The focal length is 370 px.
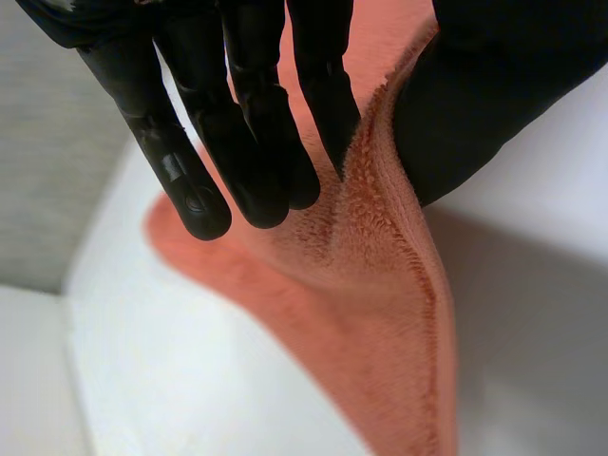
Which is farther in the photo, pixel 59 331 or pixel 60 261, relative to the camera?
pixel 60 261

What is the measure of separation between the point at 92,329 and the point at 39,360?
0.276ft

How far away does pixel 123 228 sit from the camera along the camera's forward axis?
54.2cm

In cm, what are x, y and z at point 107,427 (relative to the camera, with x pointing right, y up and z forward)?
(-20.5, -20.4, 38.5)

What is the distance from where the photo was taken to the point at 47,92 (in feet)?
1.955

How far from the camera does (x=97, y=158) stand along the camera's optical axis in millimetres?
667

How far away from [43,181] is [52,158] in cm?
4.4

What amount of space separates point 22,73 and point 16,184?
0.575ft

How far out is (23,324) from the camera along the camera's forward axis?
0.557 m

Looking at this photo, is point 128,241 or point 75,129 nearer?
point 128,241

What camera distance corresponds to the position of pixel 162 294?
382 mm

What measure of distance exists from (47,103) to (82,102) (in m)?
0.049

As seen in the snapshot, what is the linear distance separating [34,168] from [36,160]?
1.5 cm

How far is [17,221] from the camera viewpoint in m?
0.625

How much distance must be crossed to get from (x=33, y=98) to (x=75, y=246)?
10.27 inches

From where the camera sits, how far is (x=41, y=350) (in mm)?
520

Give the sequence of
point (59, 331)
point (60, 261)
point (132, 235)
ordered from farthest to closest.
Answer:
point (60, 261), point (59, 331), point (132, 235)

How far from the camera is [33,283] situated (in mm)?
667

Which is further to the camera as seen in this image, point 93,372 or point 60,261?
point 60,261

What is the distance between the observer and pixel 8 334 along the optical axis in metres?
0.520

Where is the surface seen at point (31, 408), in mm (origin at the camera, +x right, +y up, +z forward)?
(-314, -205, 425)

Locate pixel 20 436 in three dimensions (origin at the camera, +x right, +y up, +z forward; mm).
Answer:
(-298, -215, 388)

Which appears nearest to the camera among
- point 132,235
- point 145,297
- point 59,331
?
point 145,297
